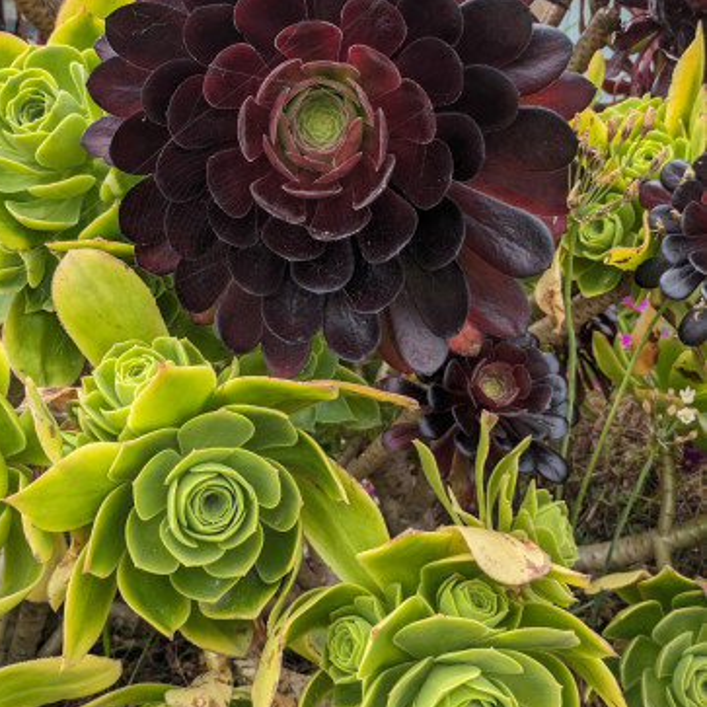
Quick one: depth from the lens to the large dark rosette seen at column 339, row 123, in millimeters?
604 millimeters
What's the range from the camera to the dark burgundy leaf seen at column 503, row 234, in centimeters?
61.5 centimeters
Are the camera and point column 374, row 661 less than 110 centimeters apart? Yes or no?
yes
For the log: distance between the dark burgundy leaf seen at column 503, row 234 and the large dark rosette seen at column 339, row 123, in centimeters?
8.8 centimeters
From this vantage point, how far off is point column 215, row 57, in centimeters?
60.6 centimeters
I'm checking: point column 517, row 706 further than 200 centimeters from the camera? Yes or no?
no
